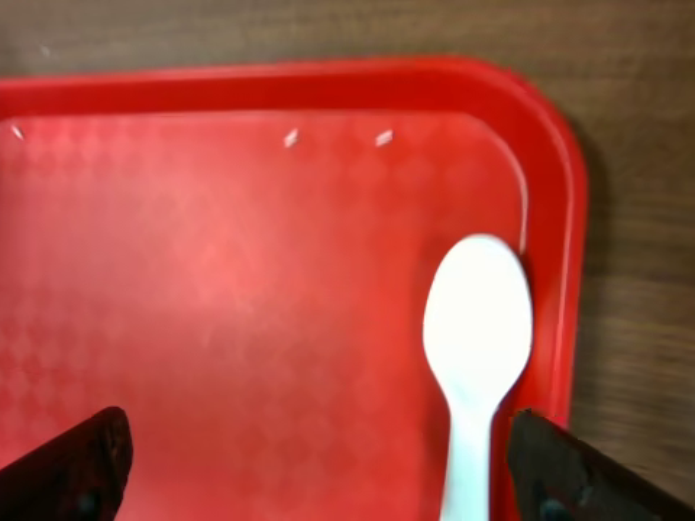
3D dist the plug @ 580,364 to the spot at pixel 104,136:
Not found.
